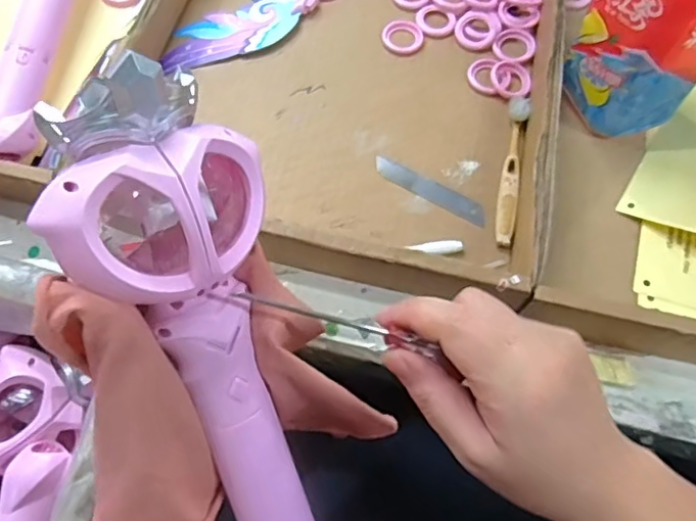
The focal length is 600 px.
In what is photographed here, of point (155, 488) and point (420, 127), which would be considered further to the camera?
point (420, 127)

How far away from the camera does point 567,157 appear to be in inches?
19.98

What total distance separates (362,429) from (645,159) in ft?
1.116

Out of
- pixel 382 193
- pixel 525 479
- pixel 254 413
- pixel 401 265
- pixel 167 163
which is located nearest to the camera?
pixel 167 163

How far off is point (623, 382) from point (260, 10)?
43.9 cm

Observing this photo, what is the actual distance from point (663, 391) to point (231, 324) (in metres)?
0.325

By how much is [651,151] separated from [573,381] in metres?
0.320

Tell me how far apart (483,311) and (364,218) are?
217 millimetres

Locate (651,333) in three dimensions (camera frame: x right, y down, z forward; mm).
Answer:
(200, 46, 418)

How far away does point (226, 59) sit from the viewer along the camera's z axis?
531 mm

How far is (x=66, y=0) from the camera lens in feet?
1.542

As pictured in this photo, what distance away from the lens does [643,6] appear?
1.320 feet

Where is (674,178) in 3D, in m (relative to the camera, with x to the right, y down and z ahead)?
(0.255, -0.066, 0.486)

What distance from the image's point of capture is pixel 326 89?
1.730 feet

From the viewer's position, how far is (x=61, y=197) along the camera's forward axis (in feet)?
0.782

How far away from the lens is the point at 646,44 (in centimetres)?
41.3

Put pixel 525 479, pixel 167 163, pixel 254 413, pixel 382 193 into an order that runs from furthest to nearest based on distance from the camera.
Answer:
pixel 382 193 → pixel 254 413 → pixel 525 479 → pixel 167 163

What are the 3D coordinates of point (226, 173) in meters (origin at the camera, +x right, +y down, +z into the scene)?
(-0.056, -0.041, 0.271)

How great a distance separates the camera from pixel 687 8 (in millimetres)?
381

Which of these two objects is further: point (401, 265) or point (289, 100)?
point (289, 100)

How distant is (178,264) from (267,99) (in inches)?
11.83

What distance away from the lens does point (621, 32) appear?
1.415 feet

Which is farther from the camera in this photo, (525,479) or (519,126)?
(519,126)
